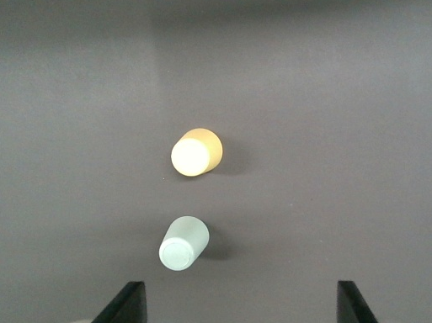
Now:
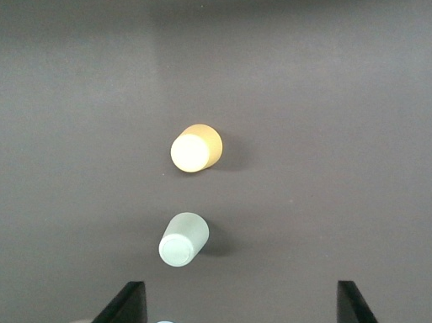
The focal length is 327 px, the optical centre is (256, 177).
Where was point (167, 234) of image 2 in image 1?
[167, 238]
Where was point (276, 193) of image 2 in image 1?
[276, 196]
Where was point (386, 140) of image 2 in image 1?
[386, 143]
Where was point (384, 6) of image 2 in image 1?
[383, 11]
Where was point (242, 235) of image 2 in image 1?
[242, 239]
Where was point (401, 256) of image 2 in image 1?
[401, 260]
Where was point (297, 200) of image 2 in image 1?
[297, 204]
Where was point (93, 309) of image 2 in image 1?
[93, 313]
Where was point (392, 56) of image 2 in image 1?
[391, 61]
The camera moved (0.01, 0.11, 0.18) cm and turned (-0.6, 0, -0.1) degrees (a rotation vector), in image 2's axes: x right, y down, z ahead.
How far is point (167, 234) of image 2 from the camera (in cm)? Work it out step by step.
In image 1: (167, 238)
Lens distortion: small
With the camera's turn undone = (167, 238) rotated by (0.6, 0, 0.1) degrees = (167, 234)
Disparity in x = 167 - 167 = 0 px, too small to triangulate
Depth by eye: about 51.7 cm
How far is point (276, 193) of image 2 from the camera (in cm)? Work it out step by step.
In image 1: (276, 196)
Lens distortion: small
With the camera's turn undone = (276, 196) rotated by (0.6, 0, 0.1) degrees = (276, 193)
Disparity in x = 276 - 276 = 0 px, too small to triangulate
Depth by eye: about 57.7 cm
